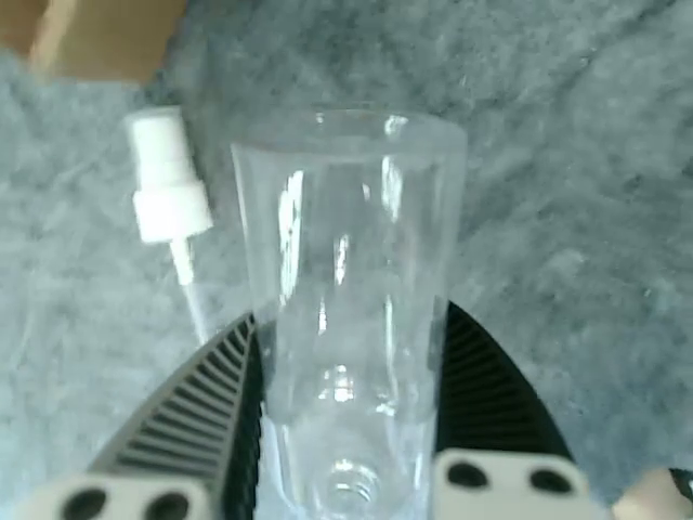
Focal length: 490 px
From the viewpoint of this photo, the cardboard box at pixel (99, 33) is 13.1 cm away.
As the crow flies, the cardboard box at pixel (99, 33) to the point at (589, 340) is 18.7 cm.
Along the camera's viewing axis, the point at (589, 340) is 18.1 cm out.
Compared with the point at (116, 449), the point at (493, 95) is farther from the lens by 7.0 cm.
The camera's distance to the point at (648, 460) comes out to 19.3 cm.
The range from the camera to the point at (340, 111) is 17.1 cm.
From the lens, the point at (446, 456) is about 8.8 cm away.
Measured from the camera, the point at (687, 250) is 16.9 cm away.
